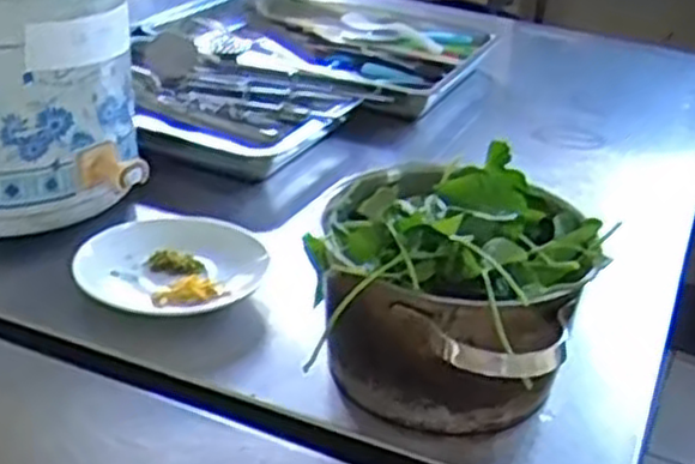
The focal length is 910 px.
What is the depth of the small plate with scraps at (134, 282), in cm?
74.3
